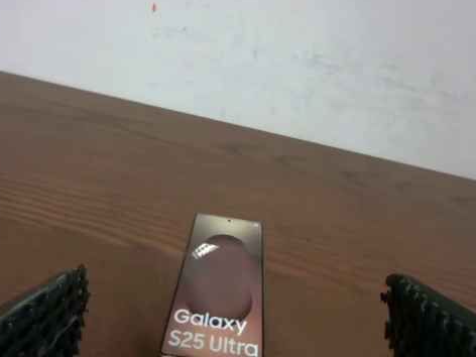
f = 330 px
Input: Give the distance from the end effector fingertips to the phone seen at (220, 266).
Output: Distance is 21.9 cm.
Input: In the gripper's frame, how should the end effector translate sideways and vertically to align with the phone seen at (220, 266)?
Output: The gripper should go 2.2 cm left and 13.9 cm down.
